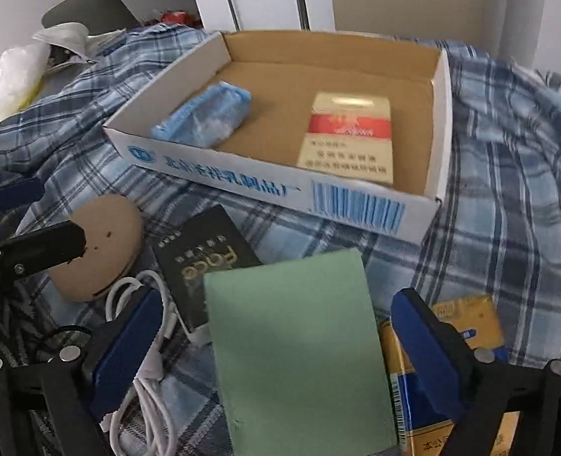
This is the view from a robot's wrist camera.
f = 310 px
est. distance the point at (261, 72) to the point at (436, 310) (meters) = 0.272
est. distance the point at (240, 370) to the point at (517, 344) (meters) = 0.138
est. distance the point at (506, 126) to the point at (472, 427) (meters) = 0.245
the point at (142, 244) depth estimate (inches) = 7.0
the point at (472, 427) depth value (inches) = 1.8
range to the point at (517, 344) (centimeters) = 11.4
